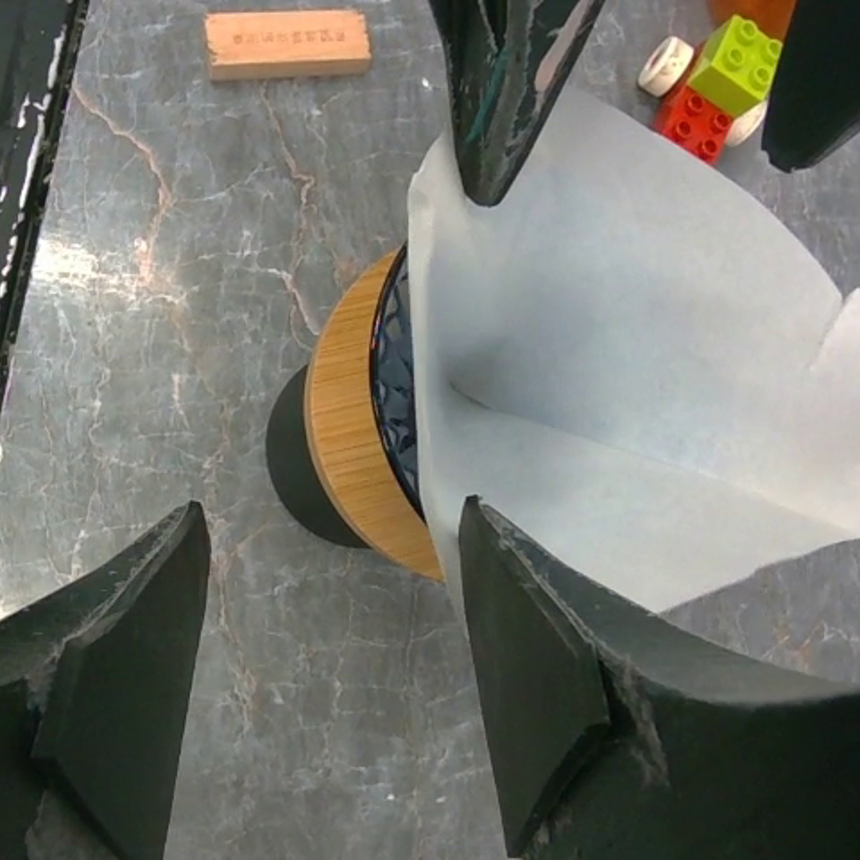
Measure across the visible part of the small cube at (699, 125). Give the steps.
True size ≈ 3.5 cm
Edge pixels: (662, 102), (722, 140)
Size in the image = √((722 − 662)² + (140 − 102)²) = 71 px
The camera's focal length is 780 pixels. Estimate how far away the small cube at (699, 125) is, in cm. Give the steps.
Distance = focal length × true size / size in the image = 780 × 3.5 / 71 = 38.5 cm
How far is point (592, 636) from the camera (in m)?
0.08
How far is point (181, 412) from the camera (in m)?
0.34
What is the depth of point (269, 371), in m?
0.35
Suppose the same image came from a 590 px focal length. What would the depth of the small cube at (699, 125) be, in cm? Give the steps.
Distance = focal length × true size / size in the image = 590 × 3.5 / 71 = 29.1 cm
